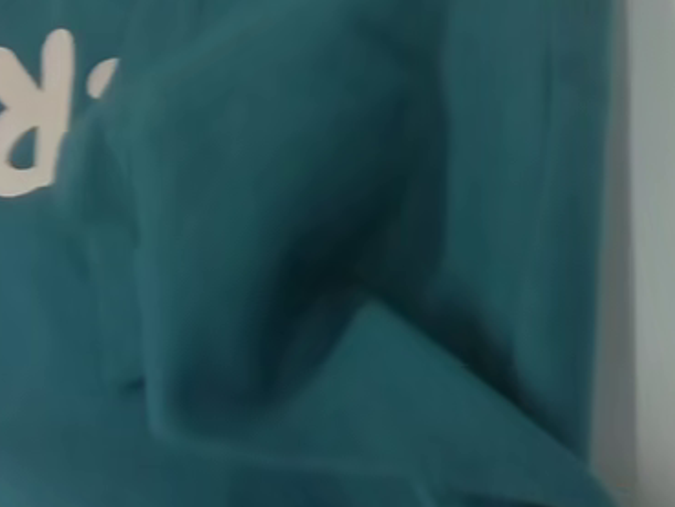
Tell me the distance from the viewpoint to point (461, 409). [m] Depth: 0.230 m.
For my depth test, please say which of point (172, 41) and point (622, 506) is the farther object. Point (172, 41) is further away.
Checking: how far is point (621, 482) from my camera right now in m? Approximately 0.226 m.
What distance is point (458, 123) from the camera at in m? Point (458, 123) sits about 0.259 m away.
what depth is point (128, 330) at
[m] 0.281 m.
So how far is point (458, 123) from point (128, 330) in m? My estimate is 0.098 m.
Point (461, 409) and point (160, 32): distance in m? It's about 0.144 m.
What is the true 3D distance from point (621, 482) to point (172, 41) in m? Just about 0.166 m.
